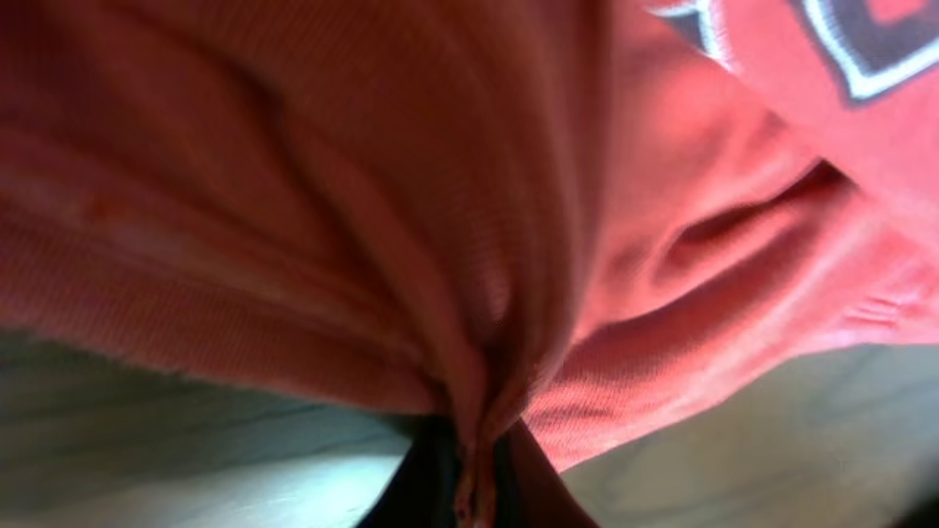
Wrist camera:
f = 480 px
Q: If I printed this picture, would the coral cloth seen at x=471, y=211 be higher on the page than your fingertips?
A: yes
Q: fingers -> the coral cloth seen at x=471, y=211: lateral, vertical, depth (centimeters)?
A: 0.1cm right, then 4.4cm up, then 0.7cm forward
